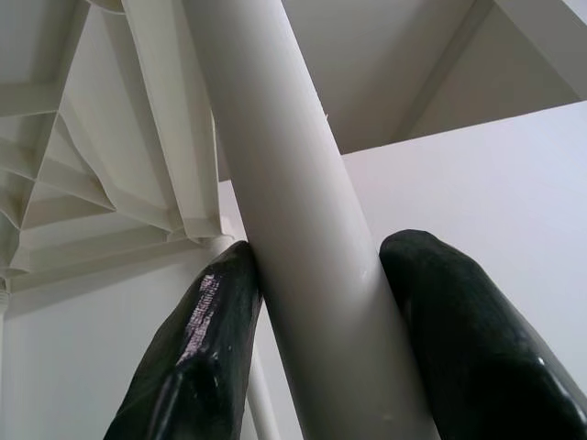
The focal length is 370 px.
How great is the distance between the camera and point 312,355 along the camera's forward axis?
0.074 meters

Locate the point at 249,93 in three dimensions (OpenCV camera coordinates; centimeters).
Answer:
(-1.1, -3.0, 9.1)

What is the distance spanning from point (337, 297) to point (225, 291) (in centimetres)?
2.3

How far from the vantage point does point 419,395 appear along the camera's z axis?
0.075 meters

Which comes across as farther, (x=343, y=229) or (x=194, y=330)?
(x=343, y=229)

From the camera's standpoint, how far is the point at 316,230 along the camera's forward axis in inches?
3.25

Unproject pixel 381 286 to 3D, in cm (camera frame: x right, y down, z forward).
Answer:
(1.9, 1.5, 7.9)

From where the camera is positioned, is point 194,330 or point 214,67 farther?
point 214,67

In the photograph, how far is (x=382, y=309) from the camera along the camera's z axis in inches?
2.98

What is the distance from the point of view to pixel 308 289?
7.7 cm

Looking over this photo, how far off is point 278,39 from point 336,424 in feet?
0.296

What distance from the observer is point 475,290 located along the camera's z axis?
6.3cm

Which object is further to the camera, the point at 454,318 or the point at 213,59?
the point at 213,59

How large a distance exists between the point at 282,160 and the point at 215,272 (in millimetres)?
29

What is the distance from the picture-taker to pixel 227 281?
0.241ft

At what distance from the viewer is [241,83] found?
9.2 centimetres

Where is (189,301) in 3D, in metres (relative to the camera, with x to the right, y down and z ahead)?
(-0.020, 0.016, 0.071)

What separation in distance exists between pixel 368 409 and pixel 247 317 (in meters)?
0.029

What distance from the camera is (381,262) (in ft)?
0.279

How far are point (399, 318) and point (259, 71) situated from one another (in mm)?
67
